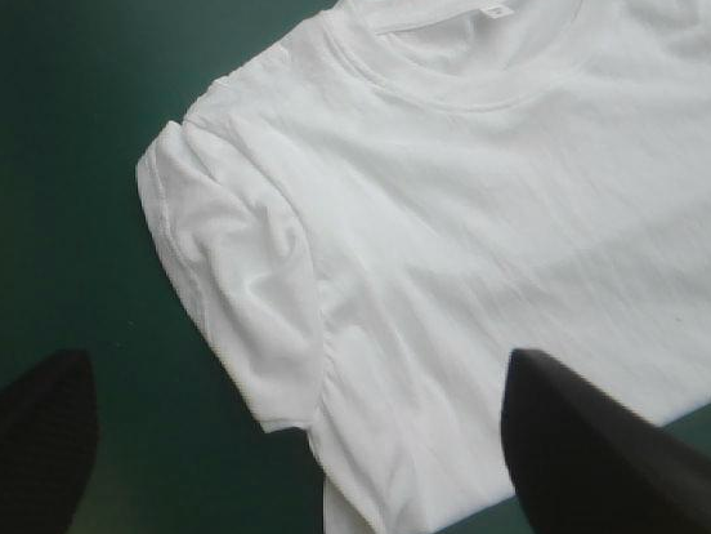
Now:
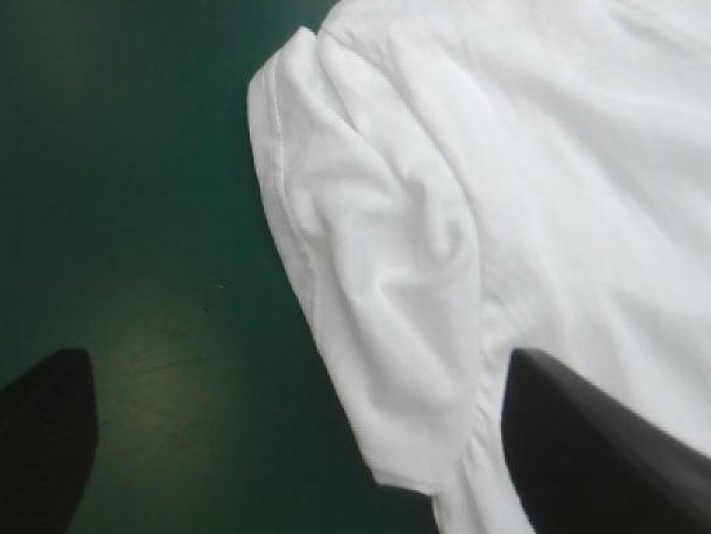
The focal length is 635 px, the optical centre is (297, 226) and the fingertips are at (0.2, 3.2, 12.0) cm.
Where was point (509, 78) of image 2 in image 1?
[314, 136]
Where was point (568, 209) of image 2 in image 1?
[364, 215]
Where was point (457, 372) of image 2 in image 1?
[308, 332]
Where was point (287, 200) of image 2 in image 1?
[174, 241]
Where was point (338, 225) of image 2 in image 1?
[213, 246]
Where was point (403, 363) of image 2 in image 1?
[270, 334]
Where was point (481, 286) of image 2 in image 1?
[314, 270]
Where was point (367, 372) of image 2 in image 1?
[246, 348]
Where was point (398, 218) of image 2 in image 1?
[253, 234]
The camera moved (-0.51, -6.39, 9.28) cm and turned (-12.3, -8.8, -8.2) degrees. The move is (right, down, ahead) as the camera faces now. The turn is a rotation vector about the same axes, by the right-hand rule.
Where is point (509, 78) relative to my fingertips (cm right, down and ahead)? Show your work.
Match in image 1: (314, 136)
Lens distortion: small
Without the rotation = (314, 136) rotated by (12.3, 8.8, 8.2) degrees = (441, -2)
Shift in y = -2 - 78 = -80 px
Pixels from centre = -2 - 226 = -228 px
Depth = (focal length * move down - pixels from centre * move ahead) / shift = (635 * (-6.39) - (-228) * 9.28) / (-80) = (-4057.65 - (-2115.84)) / (-80) = -1941.81 / (-80) = 24.3 cm
Right of the camera = (x - centre x) * depth / focal length = (509 - 297) * 24.3 / 635 = 8.1 cm
Down from the camera = (y - centre y) * depth / focal length = (78 - 226) * 24.3 / 635 = -5.7 cm
From the fingertips = (right, down, depth) - fingertips = (8.1, -5.7, 24.3) - (0.2, 3.2, 12.0) = (7.9, -8.9, 12.3) cm
If I closed now, would that point be between the fingertips? no
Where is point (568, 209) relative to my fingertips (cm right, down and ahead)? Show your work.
Match in image 1: (364, 215)
Lens distortion: small
Without the rotation = (364, 215) rotated by (12.3, 8.8, 8.2) degrees = (479, 91)
Shift in y = 91 - 209 = -118 px
Pixels from centre = 91 - 226 = -135 px
Depth = (focal length * move down - pixels from centre * move ahead) / shift = (635 * (-6.39) - (-135) * 9.28) / (-118) = (-4057.65 - (-1252.8)) / (-118) = -2804.85 / (-118) = 23.8 cm
Right of the camera = (x - centre x) * depth / focal length = (568 - 297) * 23.8 / 635 = 10.2 cm
Down from the camera = (y - centre y) * depth / focal length = (209 - 226) * 23.8 / 635 = -0.6 cm
From the fingertips = (right, down, depth) - fingertips = (10.2, -0.6, 23.8) - (0.2, 3.2, 12.0) = (10.0, -3.8, 11.8) cm
If I closed now, would that point be between the fingertips? no
